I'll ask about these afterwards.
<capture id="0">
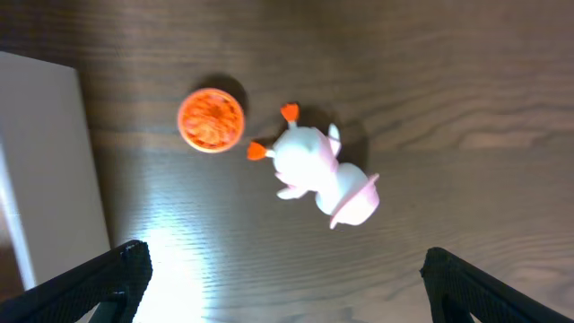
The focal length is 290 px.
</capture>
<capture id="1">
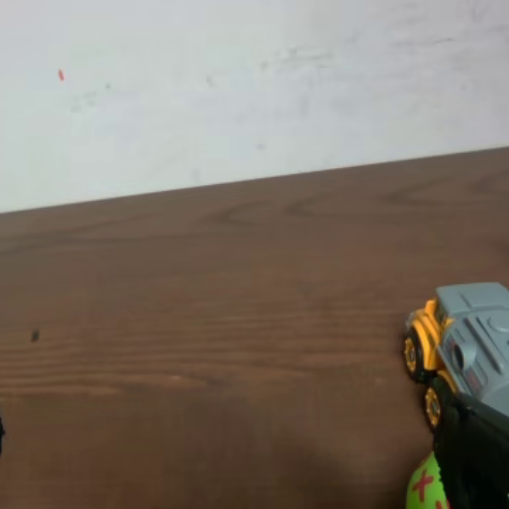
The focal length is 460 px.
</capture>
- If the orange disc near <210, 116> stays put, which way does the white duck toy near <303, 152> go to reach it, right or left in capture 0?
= left
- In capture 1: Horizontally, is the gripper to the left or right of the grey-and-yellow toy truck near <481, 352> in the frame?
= left
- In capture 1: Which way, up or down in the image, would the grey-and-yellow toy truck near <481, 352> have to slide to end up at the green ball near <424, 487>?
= down
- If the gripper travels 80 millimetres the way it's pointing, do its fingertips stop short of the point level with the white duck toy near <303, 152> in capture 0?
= yes
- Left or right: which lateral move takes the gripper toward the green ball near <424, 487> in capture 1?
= right
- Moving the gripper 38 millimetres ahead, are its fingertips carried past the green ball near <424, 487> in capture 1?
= no
